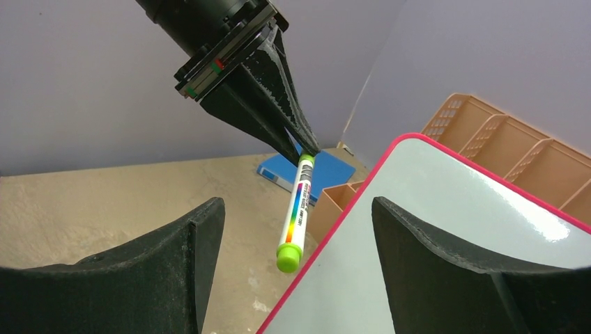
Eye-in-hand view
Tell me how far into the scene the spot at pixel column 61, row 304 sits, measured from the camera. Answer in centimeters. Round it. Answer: 5 centimeters from the camera.
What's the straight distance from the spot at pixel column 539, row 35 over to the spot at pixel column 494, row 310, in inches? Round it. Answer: approx 25 inches
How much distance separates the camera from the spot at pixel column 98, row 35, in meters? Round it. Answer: It's 0.41 meters away.
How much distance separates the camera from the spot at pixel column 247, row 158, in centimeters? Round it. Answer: 66 centimeters, roughly.
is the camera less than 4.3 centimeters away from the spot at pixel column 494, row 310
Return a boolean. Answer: False
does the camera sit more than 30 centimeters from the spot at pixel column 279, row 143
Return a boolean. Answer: False
